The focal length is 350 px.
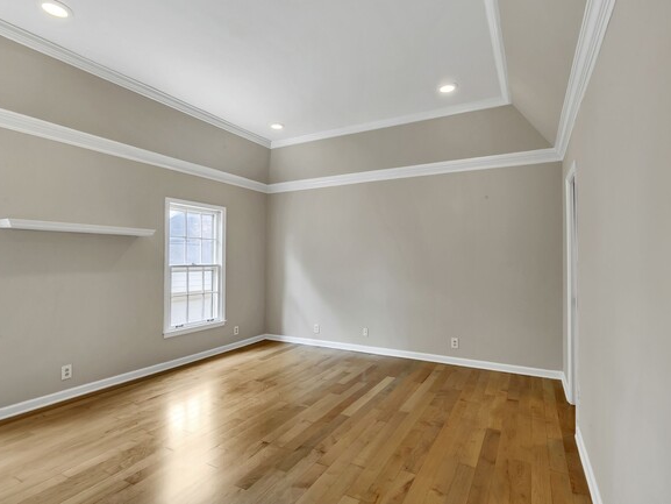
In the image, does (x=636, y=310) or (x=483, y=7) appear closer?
(x=636, y=310)

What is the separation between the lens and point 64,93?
11.0ft

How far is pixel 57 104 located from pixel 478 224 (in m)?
4.60

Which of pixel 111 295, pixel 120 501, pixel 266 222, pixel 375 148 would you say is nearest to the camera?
pixel 120 501

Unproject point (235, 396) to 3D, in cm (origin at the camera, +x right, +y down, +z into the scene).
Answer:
(-101, 146, 358)

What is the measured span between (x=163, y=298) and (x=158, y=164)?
1.63 meters

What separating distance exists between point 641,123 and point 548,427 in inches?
102

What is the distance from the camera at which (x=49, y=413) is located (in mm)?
3199

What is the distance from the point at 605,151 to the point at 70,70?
432 centimetres

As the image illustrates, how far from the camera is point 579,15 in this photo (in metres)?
1.86

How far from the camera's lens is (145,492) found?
2.11m

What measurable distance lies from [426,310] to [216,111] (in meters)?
3.76

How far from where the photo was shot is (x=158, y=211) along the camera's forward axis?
4325mm

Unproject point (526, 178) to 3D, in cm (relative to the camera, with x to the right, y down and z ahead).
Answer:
(226, -87, 409)

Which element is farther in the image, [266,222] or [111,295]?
[266,222]

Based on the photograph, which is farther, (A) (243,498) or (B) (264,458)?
(B) (264,458)

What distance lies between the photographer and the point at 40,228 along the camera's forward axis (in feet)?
10.4

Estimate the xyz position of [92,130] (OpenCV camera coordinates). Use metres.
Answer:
(-2.44, -1.22, 3.61)

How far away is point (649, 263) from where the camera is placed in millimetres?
1137

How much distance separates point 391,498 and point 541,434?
57.9 inches

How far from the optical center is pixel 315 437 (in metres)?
2.75

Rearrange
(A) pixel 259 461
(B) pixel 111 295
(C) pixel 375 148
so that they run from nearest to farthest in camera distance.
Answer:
(A) pixel 259 461 → (B) pixel 111 295 → (C) pixel 375 148

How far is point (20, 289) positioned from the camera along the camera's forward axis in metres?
3.20
